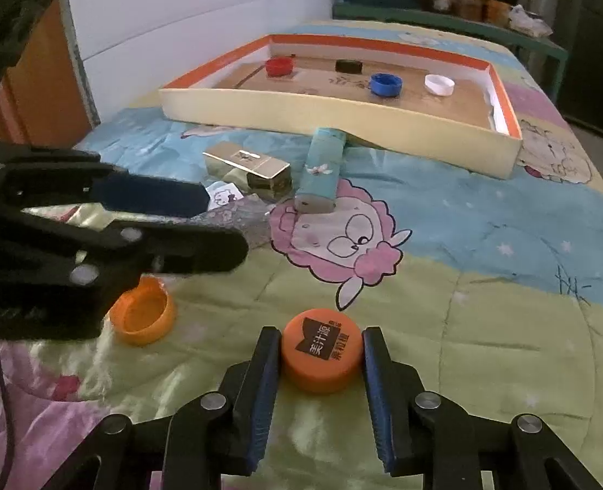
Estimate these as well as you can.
> the depth at the printed orange cap @ (322, 349) in inches? A rough figure will do. Format: JSON
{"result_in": 4}
> Looking at this photo, what's the depth of the tray @ (330, 116) in inches? A rough figure will do. Format: JSON
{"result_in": 9}
> Would you say the point at (221, 180) lies more than 3.5 inches from where the camera is? Format: JSON
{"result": true}
